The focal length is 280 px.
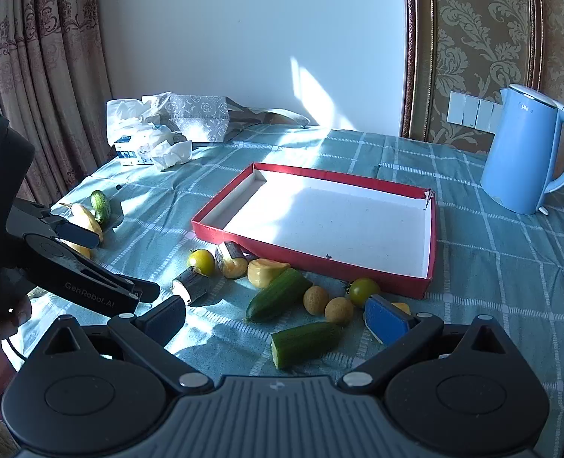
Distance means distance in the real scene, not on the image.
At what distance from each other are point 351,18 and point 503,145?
53.7cm

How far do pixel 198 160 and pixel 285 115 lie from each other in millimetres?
255

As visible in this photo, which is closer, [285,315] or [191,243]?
[285,315]

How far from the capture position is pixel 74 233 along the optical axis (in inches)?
8.96

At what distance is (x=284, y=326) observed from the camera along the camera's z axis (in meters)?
0.28

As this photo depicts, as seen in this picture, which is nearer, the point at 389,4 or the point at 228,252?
the point at 228,252

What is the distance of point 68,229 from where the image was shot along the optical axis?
8.62 inches

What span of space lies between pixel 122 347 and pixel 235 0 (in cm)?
98.9

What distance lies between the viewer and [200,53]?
2.726ft

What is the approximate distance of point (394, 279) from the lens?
0.922ft

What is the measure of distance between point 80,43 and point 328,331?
4.493 feet

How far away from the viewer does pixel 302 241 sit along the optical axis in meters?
0.38

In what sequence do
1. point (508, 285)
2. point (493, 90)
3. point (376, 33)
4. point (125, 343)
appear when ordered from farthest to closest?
1. point (376, 33)
2. point (493, 90)
3. point (508, 285)
4. point (125, 343)

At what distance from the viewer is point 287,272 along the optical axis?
30.3 centimetres

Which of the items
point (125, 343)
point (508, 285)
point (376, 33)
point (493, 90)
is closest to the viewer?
point (125, 343)

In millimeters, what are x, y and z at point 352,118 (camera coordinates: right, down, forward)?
(225, -350, 820)

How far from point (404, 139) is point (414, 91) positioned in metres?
0.14

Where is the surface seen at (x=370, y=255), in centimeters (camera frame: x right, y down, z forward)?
(11.3, 3.4, 34.6)

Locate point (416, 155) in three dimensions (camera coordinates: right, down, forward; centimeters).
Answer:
(30.9, -16.9, 57.7)

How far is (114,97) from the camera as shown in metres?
1.06

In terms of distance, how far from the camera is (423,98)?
616 millimetres

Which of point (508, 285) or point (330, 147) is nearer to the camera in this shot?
point (508, 285)

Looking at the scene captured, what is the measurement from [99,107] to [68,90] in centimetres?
23.0
